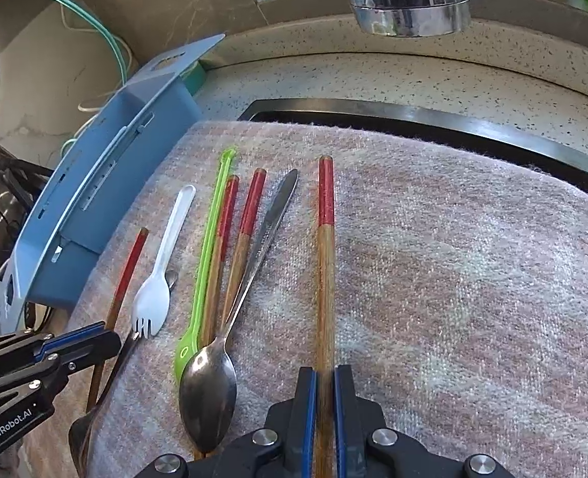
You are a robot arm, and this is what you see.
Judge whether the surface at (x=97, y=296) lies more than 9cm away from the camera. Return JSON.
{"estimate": true}
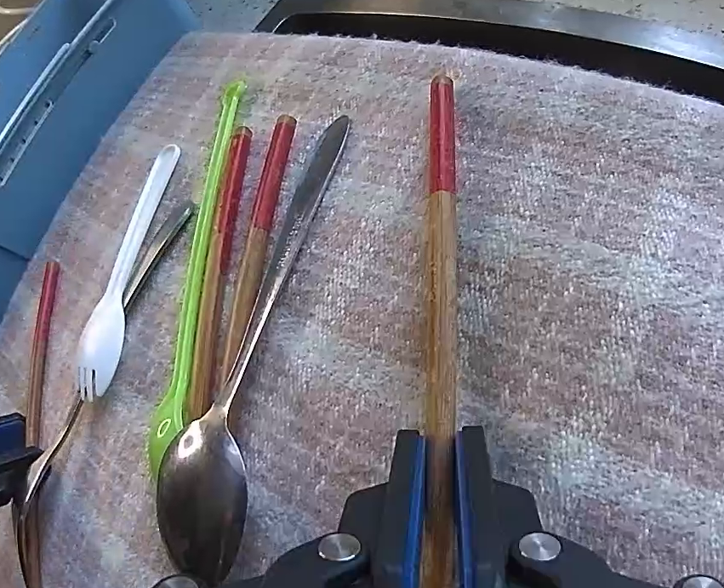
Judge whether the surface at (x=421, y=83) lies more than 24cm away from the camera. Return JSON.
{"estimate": false}
